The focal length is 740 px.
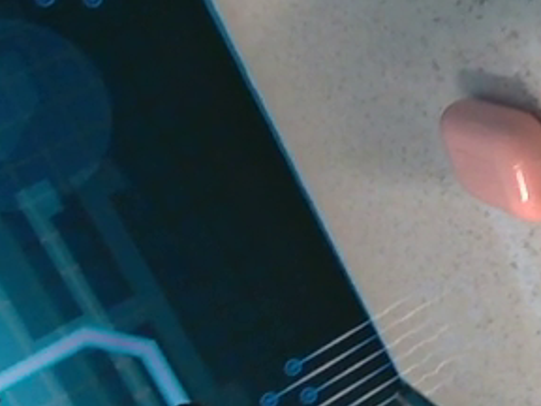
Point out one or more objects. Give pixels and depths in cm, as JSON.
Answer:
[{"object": "closed pink case", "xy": [506, 156], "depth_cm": 25.6}]

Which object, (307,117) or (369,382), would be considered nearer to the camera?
(307,117)

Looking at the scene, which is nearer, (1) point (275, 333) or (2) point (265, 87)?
(2) point (265, 87)

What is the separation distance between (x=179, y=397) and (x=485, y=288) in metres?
0.464

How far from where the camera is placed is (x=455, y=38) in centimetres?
28.8

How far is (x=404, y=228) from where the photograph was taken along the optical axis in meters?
0.480

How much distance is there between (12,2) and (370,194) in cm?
42.4

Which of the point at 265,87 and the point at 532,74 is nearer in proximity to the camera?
the point at 532,74

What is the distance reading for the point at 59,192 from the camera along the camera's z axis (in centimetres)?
75.2

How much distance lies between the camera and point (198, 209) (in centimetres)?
77.4

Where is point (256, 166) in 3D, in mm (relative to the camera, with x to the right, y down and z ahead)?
(-13, -39, 783)

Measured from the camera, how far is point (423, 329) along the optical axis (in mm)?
569

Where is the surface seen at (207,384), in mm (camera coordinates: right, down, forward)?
(-63, 188, 784)

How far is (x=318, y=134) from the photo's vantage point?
1.876 feet

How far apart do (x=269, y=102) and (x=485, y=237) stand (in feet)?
1.152

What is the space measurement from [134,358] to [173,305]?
0.211ft

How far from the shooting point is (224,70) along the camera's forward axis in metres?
0.773

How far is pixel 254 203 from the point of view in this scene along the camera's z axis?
2.572 feet
